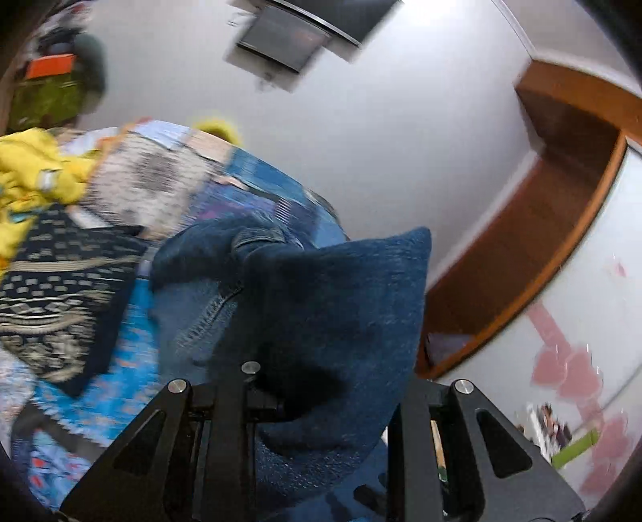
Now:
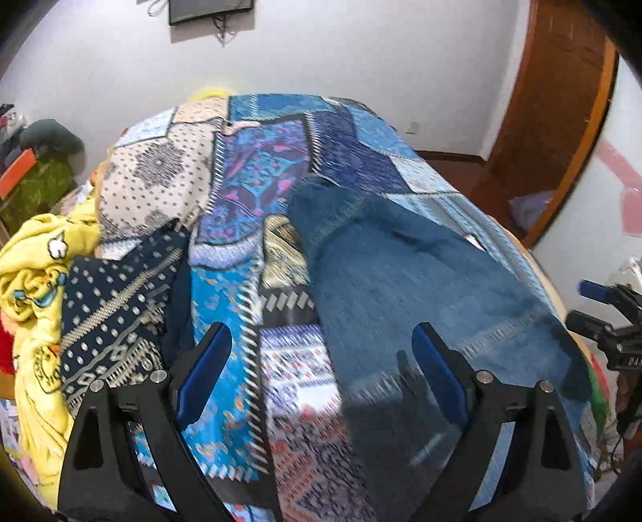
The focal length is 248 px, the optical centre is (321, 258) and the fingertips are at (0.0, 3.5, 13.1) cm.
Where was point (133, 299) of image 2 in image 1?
[85, 273]
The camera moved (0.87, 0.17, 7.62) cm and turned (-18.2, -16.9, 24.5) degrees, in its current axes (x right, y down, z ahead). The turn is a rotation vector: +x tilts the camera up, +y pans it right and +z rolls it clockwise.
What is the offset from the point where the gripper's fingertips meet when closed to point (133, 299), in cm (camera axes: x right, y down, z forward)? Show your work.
Match in image 1: (85, 273)
Lens distortion: too large to triangulate
Estimated depth ≈ 24.1 cm
Right of the camera ≈ -23.6 cm
Down from the camera ≈ 5.1 cm
From the fingertips = (right, down, depth) - fingertips = (-23.6, 5.1, 24.1) - (0.0, 3.5, 13.1) = (-23.6, 1.6, 11.0) cm
If I closed now, would that point be between the fingertips? no
